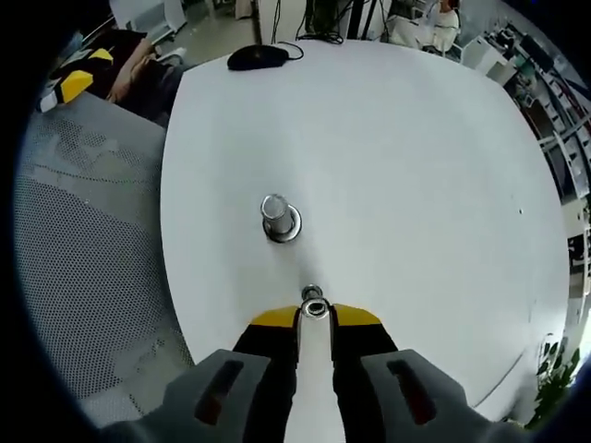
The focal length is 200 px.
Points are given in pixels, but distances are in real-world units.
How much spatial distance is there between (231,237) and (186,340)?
138 mm

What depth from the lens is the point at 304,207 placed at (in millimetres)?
201

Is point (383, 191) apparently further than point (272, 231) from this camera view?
Yes

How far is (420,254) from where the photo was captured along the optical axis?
0.19 meters

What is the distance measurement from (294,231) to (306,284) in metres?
0.05

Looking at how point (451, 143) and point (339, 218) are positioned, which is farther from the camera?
point (451, 143)

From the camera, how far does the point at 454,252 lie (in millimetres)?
195

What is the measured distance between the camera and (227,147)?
0.709ft

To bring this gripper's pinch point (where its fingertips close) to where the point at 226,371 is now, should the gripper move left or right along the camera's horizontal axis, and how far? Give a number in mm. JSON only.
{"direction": "left", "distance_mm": 38}

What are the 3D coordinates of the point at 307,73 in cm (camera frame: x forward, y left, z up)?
(25.4, 0.1, 24.5)

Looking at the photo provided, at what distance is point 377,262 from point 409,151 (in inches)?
6.05

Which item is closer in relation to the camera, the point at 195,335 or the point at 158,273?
the point at 195,335

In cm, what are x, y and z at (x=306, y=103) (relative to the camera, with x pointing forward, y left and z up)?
(23.5, 0.2, 16.3)

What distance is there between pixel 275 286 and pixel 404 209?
0.16 metres

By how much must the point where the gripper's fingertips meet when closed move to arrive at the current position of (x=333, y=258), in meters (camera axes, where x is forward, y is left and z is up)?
(0.062, -0.015, 0.018)

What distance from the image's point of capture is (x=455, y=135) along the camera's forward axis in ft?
0.79

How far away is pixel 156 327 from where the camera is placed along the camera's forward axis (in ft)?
0.54

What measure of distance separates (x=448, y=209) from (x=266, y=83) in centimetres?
32.3

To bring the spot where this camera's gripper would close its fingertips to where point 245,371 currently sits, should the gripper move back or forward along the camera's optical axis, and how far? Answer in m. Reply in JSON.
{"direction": "back", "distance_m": 0.081}

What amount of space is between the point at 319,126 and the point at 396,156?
4.11 inches

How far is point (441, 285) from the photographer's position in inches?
7.27

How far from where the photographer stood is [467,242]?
19.8 centimetres

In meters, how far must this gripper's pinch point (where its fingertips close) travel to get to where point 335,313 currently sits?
0.03

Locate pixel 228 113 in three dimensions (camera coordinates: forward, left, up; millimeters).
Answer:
(230, 113, 154)

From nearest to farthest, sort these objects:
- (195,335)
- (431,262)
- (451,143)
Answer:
1. (195,335)
2. (431,262)
3. (451,143)

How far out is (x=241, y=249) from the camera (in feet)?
0.62

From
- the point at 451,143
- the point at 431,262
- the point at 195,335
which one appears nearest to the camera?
the point at 195,335
